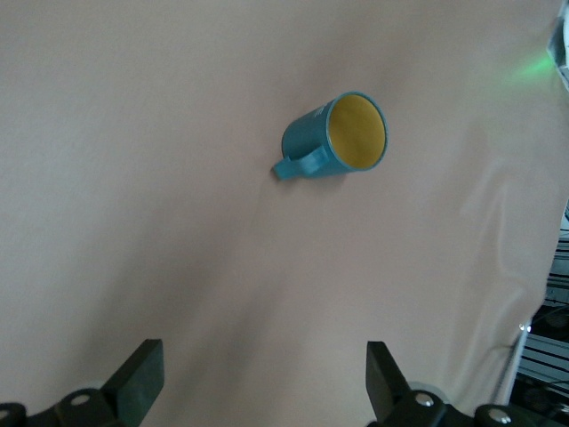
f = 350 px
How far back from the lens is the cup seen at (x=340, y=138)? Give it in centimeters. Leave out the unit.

38.8

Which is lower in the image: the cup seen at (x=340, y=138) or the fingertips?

The fingertips.

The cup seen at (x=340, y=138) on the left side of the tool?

No.

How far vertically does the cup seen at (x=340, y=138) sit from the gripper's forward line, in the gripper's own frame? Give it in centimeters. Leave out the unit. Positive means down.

-13.1

